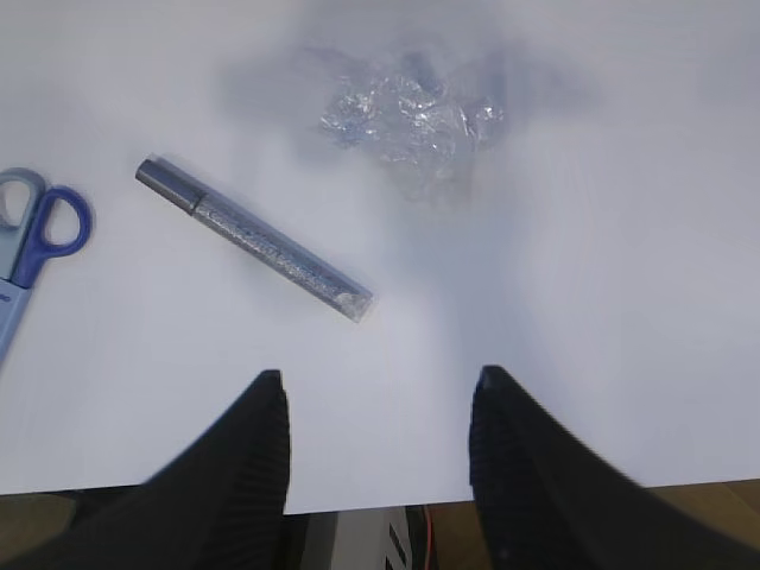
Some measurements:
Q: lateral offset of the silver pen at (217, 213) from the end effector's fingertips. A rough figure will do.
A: left 7 cm
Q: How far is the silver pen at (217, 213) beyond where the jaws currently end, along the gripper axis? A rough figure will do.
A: 17 cm
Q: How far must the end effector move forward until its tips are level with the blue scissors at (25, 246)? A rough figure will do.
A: 18 cm
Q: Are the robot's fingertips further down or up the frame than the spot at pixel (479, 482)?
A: up
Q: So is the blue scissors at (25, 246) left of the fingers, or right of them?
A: left
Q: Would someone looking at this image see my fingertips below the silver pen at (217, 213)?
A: yes
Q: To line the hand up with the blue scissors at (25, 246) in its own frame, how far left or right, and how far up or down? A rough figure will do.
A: left 17 cm and down 4 cm
